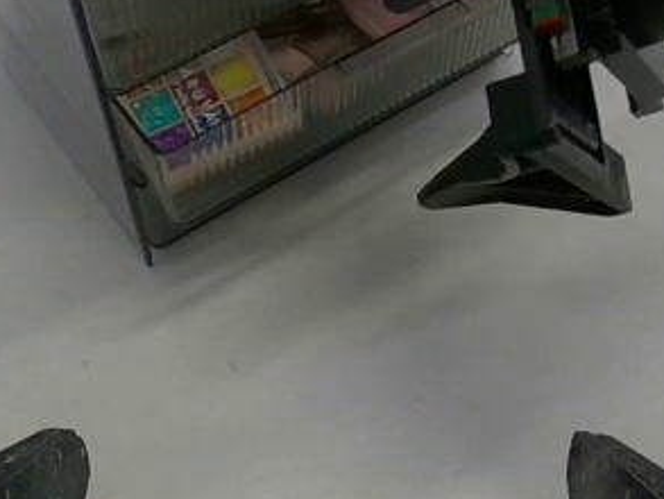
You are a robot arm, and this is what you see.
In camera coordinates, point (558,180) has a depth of 311 mm.
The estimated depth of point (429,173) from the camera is 485 mm.
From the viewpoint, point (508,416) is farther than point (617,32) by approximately 148 mm.
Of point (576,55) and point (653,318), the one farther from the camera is point (653,318).
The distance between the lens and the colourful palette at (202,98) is 387 mm.
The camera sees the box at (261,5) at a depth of 388 mm.
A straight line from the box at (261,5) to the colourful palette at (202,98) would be 46 mm long.
